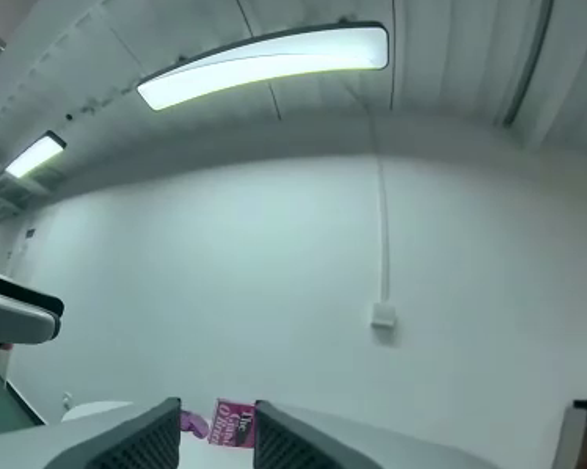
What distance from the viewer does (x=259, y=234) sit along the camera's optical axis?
121.1cm

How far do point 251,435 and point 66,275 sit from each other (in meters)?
1.897

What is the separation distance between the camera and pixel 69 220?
166.4 centimetres

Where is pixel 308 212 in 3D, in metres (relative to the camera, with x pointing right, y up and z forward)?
(0.075, 0.109, 1.235)

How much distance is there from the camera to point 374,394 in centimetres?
80.3

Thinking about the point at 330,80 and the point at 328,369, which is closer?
the point at 328,369

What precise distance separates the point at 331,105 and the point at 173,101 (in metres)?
0.960

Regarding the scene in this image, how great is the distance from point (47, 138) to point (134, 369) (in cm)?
185.5

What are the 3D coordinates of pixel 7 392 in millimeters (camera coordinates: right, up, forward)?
(-2544, -1352, 798)

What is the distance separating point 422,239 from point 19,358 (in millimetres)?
3164

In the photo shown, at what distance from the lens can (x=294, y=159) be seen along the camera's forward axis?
1429mm

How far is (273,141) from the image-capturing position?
1536mm

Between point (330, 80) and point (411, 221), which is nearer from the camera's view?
point (411, 221)

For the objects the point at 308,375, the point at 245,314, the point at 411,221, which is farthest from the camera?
the point at 411,221

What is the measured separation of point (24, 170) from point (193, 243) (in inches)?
85.16

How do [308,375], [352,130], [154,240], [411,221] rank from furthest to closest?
[352,130] > [154,240] > [411,221] > [308,375]

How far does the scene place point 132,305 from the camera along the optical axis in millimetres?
1112

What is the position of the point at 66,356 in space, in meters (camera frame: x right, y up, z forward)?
(-1.519, -0.793, 0.982)

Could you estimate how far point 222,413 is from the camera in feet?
1.997

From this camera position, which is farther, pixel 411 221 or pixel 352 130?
pixel 352 130

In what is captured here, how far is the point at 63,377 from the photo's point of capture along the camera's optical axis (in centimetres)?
90.7

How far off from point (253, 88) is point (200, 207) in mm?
841

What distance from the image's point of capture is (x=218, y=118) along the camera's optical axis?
5.476 feet
